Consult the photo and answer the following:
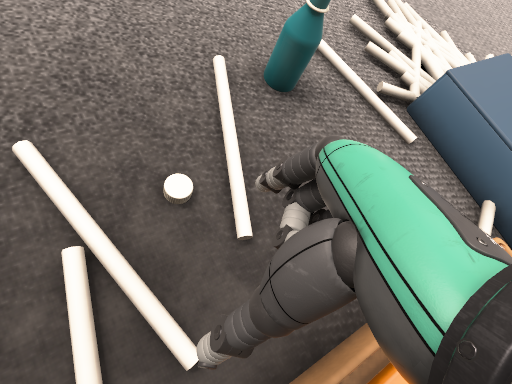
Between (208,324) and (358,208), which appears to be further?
(208,324)

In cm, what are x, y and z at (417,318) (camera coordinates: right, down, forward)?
(3.7, 2.9, 6.9)

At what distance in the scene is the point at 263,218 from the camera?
323mm

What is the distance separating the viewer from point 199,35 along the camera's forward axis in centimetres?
41.2

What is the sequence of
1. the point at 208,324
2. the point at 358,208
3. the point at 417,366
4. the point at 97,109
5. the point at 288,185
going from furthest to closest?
the point at 97,109 > the point at 208,324 > the point at 288,185 > the point at 358,208 > the point at 417,366

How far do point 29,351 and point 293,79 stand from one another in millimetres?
381

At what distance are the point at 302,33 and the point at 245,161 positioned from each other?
15.7cm

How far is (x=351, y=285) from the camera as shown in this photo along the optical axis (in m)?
0.097

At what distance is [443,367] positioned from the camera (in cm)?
6.2

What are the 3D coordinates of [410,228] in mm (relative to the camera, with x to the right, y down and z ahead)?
(42, 10, 82)

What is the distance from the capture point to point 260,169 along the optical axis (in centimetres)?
34.9

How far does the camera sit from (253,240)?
0.308 metres

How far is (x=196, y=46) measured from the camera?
40.2cm

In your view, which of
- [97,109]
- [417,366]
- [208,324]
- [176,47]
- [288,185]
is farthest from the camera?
[176,47]

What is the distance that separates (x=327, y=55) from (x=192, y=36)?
20.7cm

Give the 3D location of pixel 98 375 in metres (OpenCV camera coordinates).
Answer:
(-0.112, 0.131, 0.215)

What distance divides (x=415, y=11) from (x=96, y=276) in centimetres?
77.9

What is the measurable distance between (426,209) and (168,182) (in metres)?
0.245

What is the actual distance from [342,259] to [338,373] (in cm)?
18.4

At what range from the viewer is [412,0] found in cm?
67.4

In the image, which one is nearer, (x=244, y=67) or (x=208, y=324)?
(x=208, y=324)

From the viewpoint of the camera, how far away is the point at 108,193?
0.283m
